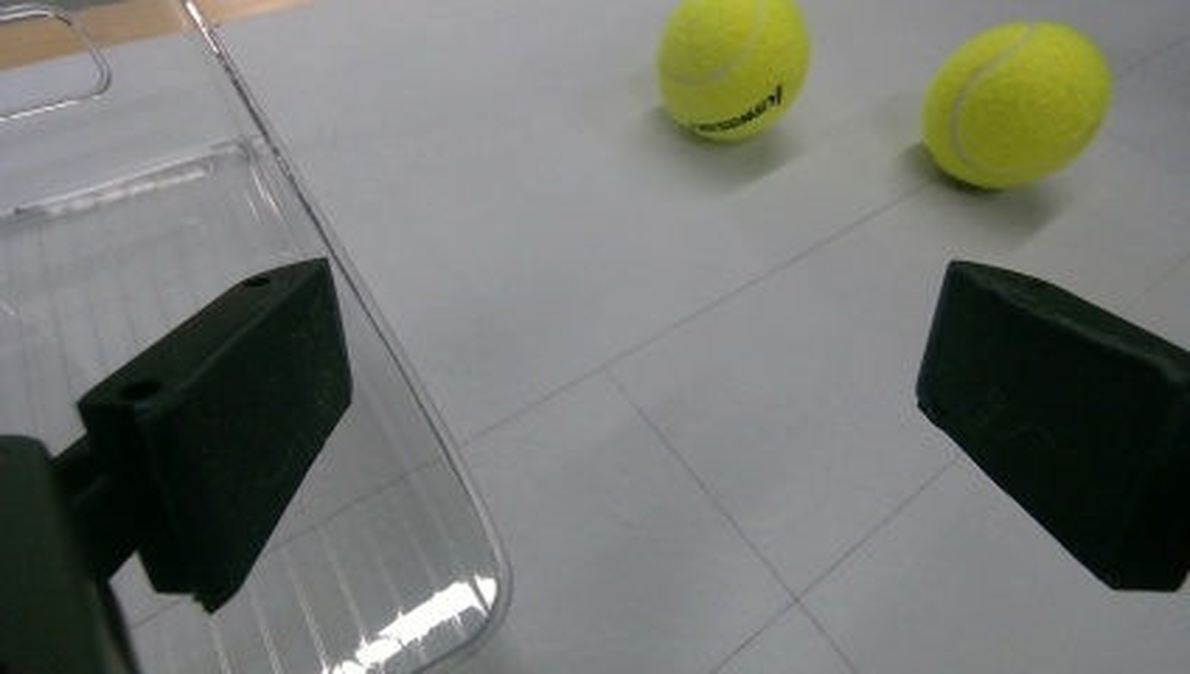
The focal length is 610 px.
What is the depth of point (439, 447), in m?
0.187
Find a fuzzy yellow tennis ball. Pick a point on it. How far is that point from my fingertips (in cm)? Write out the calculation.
Where the fingertips would meet: pixel (621, 310), depth ≈ 10.8 cm
Fuzzy yellow tennis ball: pixel (733, 54), depth ≈ 24.3 cm
Ahead = object depth - fingertip depth = 24.3 - 10.8 = 13.5 cm
Right of the fingertips ≈ 5.1 cm
Down from the fingertips ≈ -10.9 cm
Straight-line distance = √(ahead² + right² + down²) = √(13.5² + 5.1² + (-10.9)²) = 18.1 cm
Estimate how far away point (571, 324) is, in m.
0.218
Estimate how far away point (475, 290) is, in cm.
22.4
